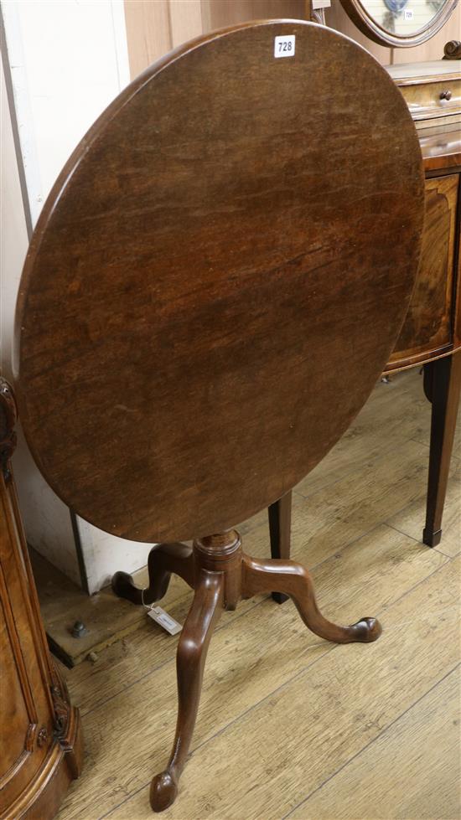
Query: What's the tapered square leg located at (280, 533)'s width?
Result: 4 cm
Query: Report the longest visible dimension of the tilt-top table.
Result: 107 cm
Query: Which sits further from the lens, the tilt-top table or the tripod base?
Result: the tripod base
